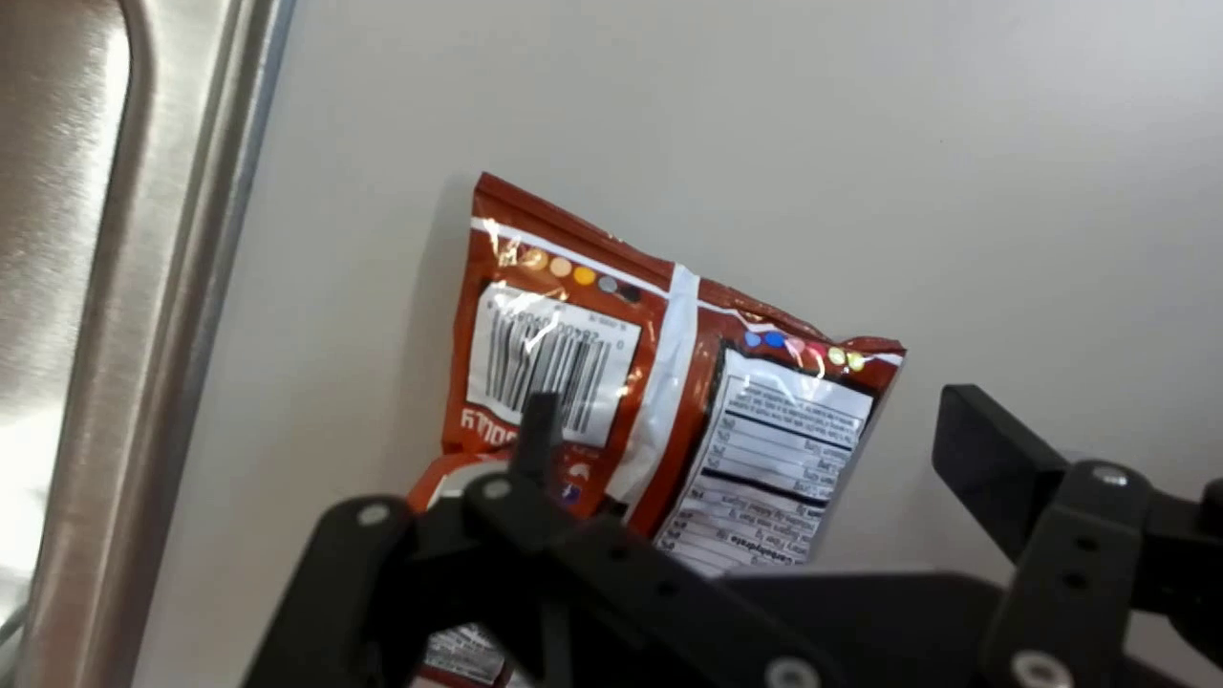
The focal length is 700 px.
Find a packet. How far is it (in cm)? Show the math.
Location: (719, 402)
Edge pixels: (454, 342), (831, 497)
Apparent size = √((831 - 454)² + (497 - 342)²) = 408 px
True size ≈ 11.4 cm
Distance = focal length × true size / apparent size = 700 × 11.4 / 408 = 19.6 cm
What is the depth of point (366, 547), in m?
0.10
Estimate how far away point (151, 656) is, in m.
0.23
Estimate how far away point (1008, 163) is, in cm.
20.3
